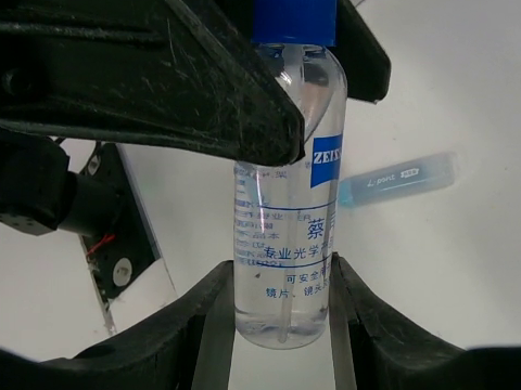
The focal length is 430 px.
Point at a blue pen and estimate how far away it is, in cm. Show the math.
Position in the image: (430, 173)
Edges: (394, 166), (401, 196)
Span in pixels = √((401 - 394)² + (196 - 166)²) = 31 px
True span ≈ 2.1 cm
Depth = focal length · true span / span in pixels = 430 · 2.1 / 31 = 29.1 cm
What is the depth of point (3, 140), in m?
0.369
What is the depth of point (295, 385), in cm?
31.1
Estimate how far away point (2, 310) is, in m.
0.582
